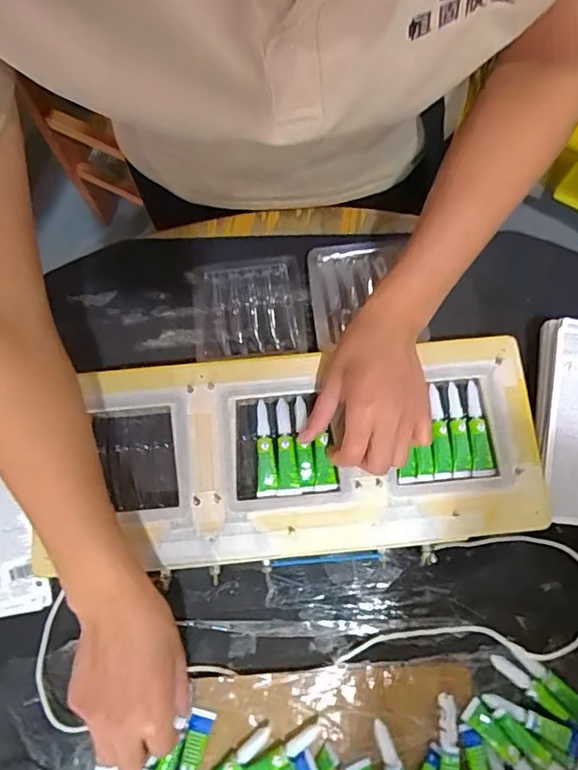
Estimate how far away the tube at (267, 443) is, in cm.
45.8
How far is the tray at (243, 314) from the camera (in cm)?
51.4
